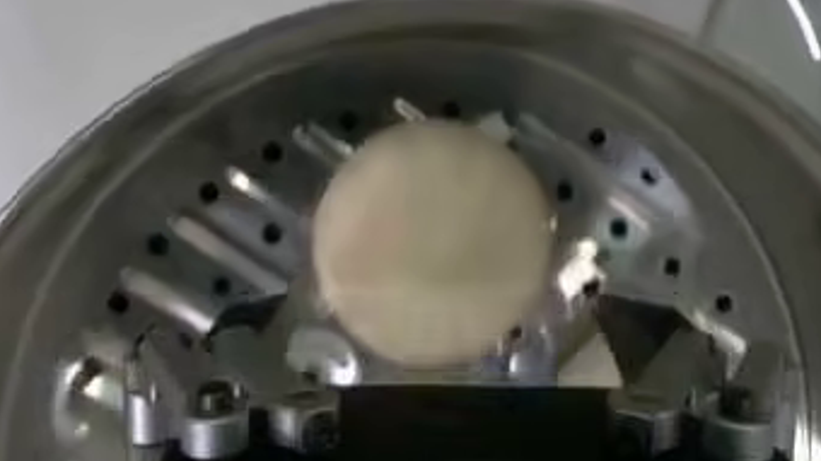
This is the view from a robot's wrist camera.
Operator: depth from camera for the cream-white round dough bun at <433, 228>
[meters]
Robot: approx. 0.243 meters
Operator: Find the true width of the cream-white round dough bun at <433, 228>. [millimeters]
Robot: approx. 76 millimeters
